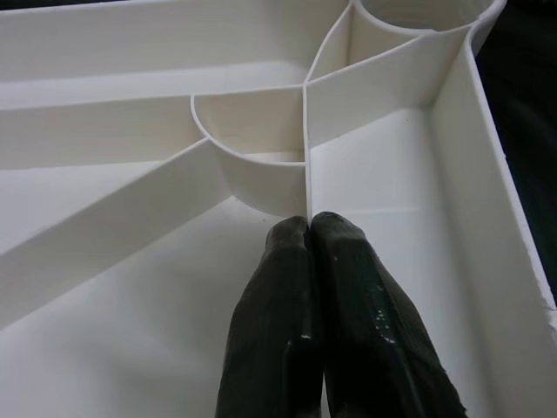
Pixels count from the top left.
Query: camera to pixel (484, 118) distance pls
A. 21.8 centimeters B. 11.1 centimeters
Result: B
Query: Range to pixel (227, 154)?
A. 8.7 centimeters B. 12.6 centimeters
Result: B
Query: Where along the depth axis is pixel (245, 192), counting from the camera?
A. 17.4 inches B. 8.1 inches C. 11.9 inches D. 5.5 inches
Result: D
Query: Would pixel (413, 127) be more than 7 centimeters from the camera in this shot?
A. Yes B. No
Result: A
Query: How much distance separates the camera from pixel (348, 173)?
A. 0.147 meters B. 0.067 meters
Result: A
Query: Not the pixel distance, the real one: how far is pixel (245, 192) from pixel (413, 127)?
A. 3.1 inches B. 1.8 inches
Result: A
